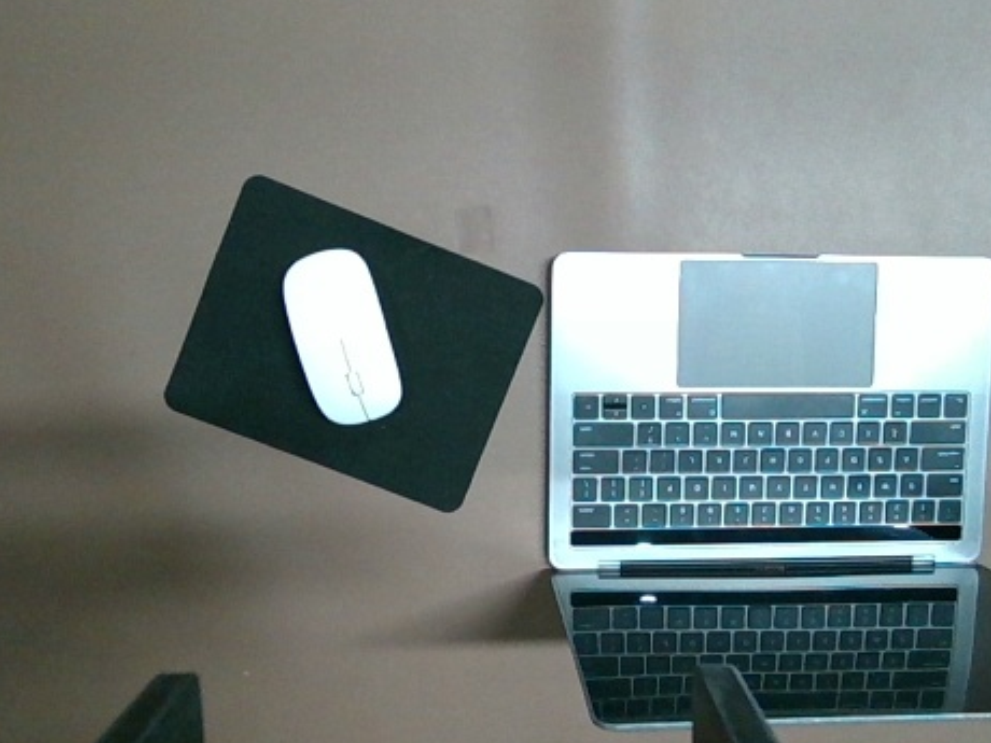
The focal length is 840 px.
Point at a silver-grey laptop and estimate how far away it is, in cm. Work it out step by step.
Position in the image: (768, 416)
Edge pixels: (551, 412), (988, 417)
Size in the image = √((988 − 551)² + (417 − 412)²) = 437 px
Actual size ≈ 30.2 cm
Distance from the camera = focal length × actual size / size in the image = 840 × 30.2 / 437 = 58.1 cm
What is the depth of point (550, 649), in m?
0.572
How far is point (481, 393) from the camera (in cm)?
55.3
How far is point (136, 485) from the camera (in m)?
0.546
